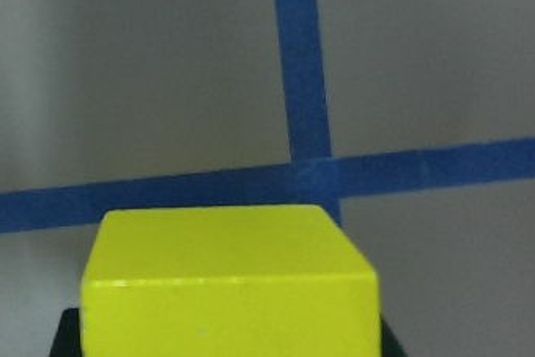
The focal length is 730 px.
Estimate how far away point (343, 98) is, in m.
0.173
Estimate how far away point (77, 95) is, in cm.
17.5
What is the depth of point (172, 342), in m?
0.120
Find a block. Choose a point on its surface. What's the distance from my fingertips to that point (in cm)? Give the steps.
Where the fingertips would meet: at (219, 347), depth ~ 16.0 cm
Block: at (230, 318), depth ~ 12.0 cm
Ahead = object depth - fingertip depth = 12.0 - 16.0 = -4.0 cm
Right of the fingertips ~ -0.1 cm
Down from the fingertips ~ -1.9 cm
Distance = sqrt(ahead**2 + right**2 + down**2) = sqrt((-4.0)**2 + (-0.1)**2 + (-1.9)**2) = 4.4 cm
